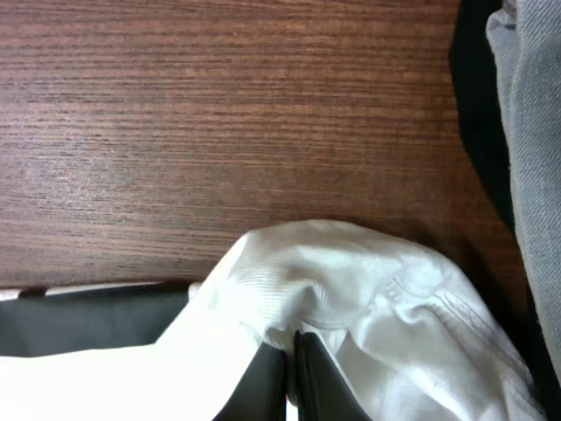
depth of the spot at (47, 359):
0.142 meters.
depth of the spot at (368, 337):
0.115 meters.
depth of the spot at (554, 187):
0.086 meters.
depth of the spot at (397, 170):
0.126 meters.
